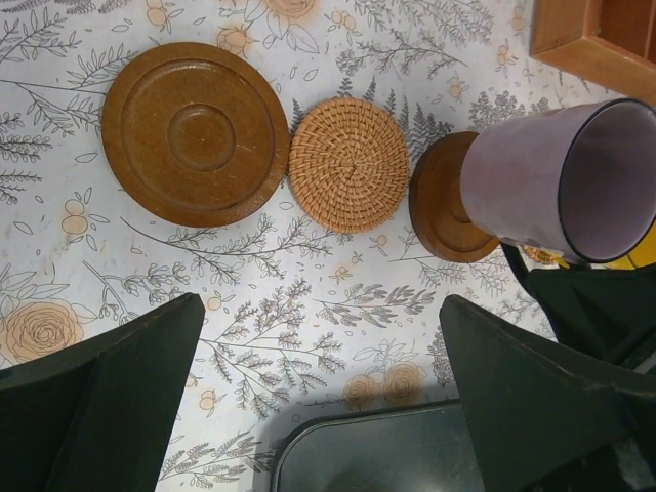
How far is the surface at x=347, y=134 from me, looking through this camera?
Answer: The surface at x=347, y=134 sits about 28.4 centimetres away.
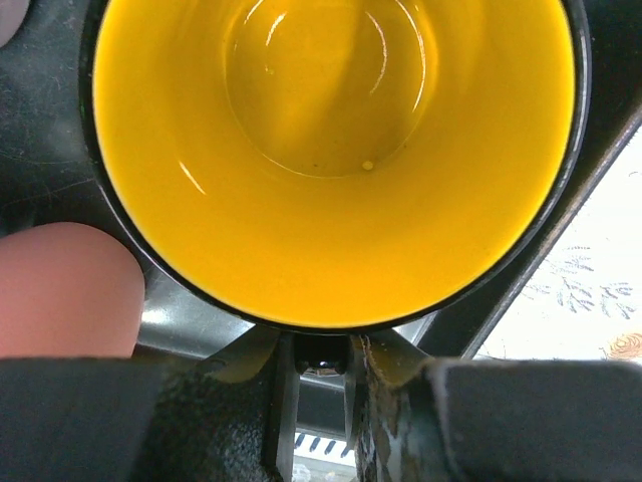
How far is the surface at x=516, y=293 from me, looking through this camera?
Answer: The surface at x=516, y=293 sits about 16.5 centimetres away.
